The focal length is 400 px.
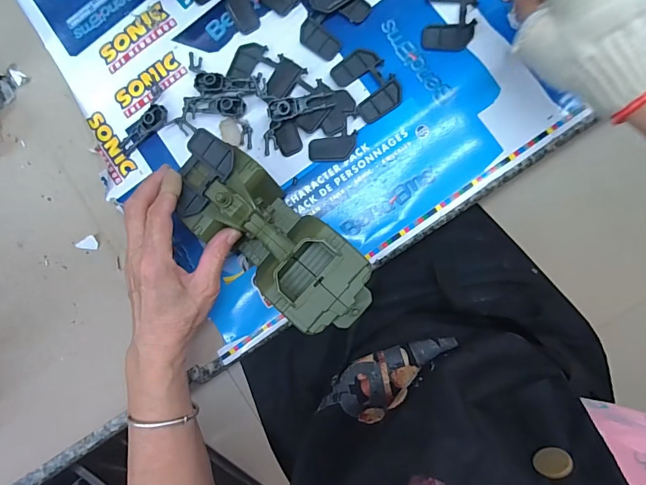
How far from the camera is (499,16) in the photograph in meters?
0.385

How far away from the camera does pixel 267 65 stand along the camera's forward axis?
1.284ft

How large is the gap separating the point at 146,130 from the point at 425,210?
28.6 cm

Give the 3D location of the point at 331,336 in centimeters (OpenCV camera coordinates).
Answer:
(0.9, 12.1, 51.7)

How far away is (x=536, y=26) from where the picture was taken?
301mm

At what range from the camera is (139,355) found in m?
0.311

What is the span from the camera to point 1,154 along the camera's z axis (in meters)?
0.410

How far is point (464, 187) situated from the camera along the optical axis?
0.384 m

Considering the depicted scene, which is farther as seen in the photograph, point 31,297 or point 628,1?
point 31,297

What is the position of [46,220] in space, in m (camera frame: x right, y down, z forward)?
(-0.292, -0.024, 0.399)

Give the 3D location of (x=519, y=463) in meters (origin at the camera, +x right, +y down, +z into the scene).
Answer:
(0.090, 0.102, 0.193)

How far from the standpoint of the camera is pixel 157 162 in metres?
0.398

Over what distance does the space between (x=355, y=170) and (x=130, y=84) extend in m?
0.249

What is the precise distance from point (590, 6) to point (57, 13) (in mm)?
490

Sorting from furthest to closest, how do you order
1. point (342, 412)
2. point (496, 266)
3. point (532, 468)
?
point (496, 266) > point (342, 412) > point (532, 468)

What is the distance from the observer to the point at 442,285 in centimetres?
48.7

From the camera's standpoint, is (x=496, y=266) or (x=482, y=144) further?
(x=496, y=266)

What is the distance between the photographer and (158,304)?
0.303 meters

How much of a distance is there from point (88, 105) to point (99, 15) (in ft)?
0.321

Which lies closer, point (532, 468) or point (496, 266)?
point (532, 468)

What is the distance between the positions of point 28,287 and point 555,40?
0.520 meters

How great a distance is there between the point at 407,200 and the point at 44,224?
1.225 ft

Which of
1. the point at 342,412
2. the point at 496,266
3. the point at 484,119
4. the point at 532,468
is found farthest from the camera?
the point at 496,266
